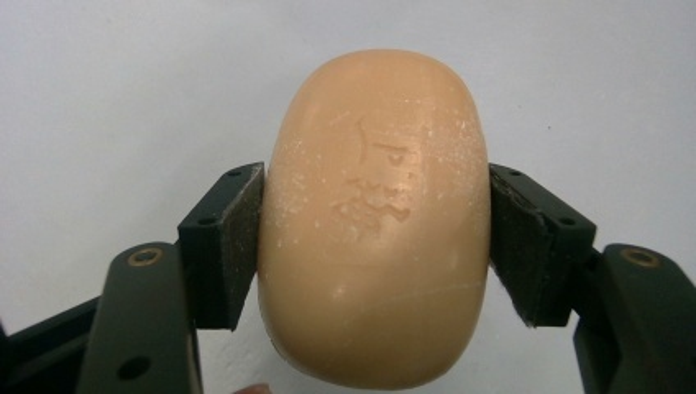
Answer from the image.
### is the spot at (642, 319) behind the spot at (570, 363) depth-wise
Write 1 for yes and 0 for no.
0

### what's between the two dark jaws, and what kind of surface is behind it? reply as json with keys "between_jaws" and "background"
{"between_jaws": "tan oval soap bar", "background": "plain white or light grey surface"}

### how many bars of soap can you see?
there's one bar of soap.

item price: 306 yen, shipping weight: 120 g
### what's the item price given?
306 yen

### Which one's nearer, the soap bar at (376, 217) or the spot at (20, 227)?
soap bar at (376, 217)

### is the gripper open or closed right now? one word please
open

